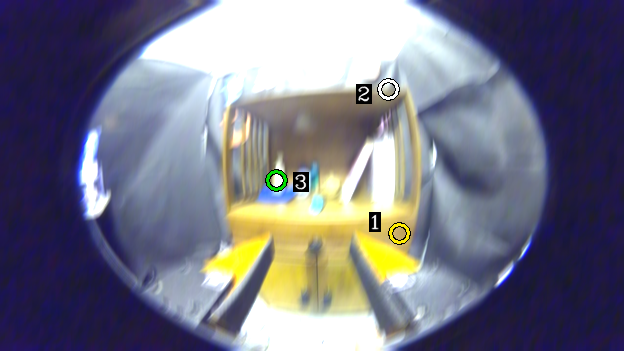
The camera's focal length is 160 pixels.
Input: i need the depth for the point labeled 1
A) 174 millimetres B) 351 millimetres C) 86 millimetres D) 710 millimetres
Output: B
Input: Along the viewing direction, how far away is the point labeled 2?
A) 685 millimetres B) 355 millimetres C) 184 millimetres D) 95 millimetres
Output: B
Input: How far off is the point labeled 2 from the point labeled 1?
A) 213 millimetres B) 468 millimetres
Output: B
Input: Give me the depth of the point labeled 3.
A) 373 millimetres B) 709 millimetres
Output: B
